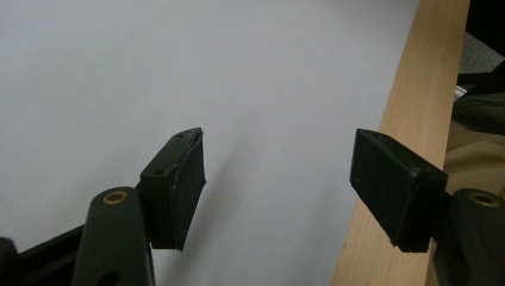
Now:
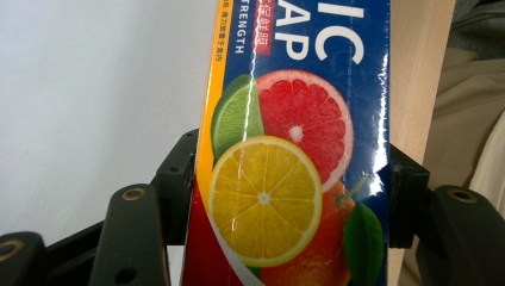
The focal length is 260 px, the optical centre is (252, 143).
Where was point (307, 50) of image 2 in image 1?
out of view
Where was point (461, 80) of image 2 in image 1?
[467, 143]
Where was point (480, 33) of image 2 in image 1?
[469, 116]
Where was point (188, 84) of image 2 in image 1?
[200, 76]
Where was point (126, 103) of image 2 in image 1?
[124, 78]
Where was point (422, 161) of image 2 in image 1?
hidden
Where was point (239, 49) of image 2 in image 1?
out of view
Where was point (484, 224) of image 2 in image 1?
on the gripper
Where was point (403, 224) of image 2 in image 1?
on the gripper
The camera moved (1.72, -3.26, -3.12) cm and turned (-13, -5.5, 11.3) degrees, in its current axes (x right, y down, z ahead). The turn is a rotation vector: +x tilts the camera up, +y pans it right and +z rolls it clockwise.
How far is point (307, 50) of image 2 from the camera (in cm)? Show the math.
Match in image 1: out of view, so can't triangulate
Depth ≈ 7.3 cm
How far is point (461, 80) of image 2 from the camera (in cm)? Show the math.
Match in image 1: (467, 143)
Lens distortion: small
With the camera's turn undone = (467, 143) rotated by (13, 5.5, -11.3) degrees = (514, 29)
Parallax in x = 514 − 461 = 53 px
Pixels from centre = 514 − 252 = 262 px
Depth = (focal length × move right − pixels from centre × move ahead) / parallax = (260 × 1.72 − 262 × (-3.12)) / 53 = (447.2 − (-817.44)) / 53 = 1264.64 / 53 = 23.9 cm
